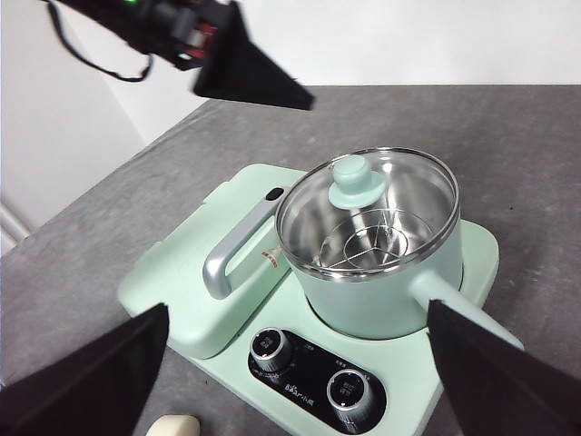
which one closer to camera, the steamer at (372, 301) or the steel rack at (363, 240)?
(A) the steamer
(B) the steel rack
Answer: A
Along the viewing direction, how far away is the point at (113, 144)?
(A) 241.5 centimeters
(B) 66.3 centimeters
(C) 156.9 centimeters
(D) 102.0 centimeters
Answer: C
how far away is the point at (47, 69) from the camera in this shot
(A) 134.0 centimeters
(B) 197.5 centimeters
(C) 91.0 centimeters
Answer: A
Which is nearer to us in this shot, the point at (190, 193) or the point at (212, 113)?
(A) the point at (190, 193)
(B) the point at (212, 113)
Answer: A
Depth of the point at (516, 52) from the viewer?
(A) 64.3 centimeters
(B) 121.3 centimeters
(C) 18.1 centimeters
(D) 34.1 centimeters
Answer: A
the camera and the point at (20, 139) less than 60 centimeters apart?
(A) Yes
(B) No
Answer: B
Guess how far the point at (387, 49) is from the lens.
(A) 77.4 centimeters
(B) 36.9 centimeters
(C) 8.4 centimeters
(D) 17.6 centimeters
Answer: A
For the log: distance between the steamer at (372, 301) and the point at (47, 69)?
(A) 38.0 centimeters
(B) 74.3 centimeters
(C) 145.4 centimeters
Answer: C
